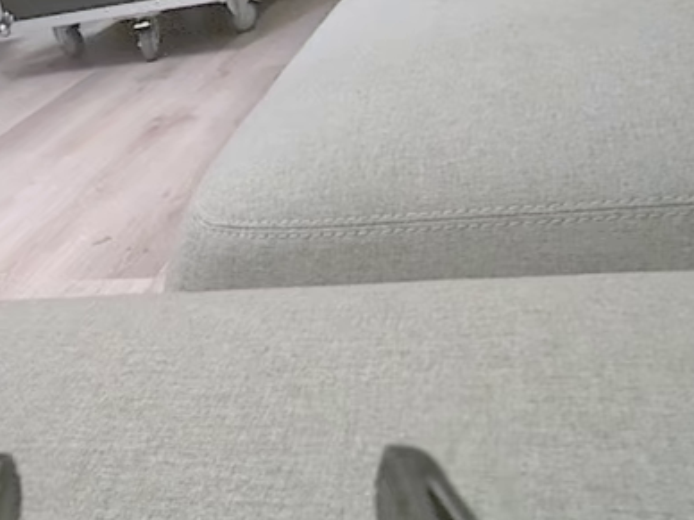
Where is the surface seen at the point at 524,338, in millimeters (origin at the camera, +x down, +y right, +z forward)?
(25, 54, 287)

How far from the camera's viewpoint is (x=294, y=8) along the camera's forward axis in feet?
9.672

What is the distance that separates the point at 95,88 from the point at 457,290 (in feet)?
7.213

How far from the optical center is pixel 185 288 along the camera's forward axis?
1.804ft

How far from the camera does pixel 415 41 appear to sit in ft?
2.343

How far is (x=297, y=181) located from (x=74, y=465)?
0.326 meters

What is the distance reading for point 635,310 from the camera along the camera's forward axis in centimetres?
30.3

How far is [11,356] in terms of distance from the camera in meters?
0.310

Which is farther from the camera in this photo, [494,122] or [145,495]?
[494,122]

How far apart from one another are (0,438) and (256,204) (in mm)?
304

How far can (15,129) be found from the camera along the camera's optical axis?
6.940ft

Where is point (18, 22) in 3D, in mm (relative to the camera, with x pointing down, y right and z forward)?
(-691, -949, 2567)

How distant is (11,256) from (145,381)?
1217 millimetres

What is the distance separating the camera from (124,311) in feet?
1.149

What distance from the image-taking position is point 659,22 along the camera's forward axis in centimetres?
64.5

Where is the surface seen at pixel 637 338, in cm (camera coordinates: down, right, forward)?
(2.5, 8.5, 28.1)

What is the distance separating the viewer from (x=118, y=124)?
2033 millimetres

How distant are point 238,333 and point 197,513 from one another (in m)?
0.110

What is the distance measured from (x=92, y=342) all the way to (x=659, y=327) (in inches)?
7.45
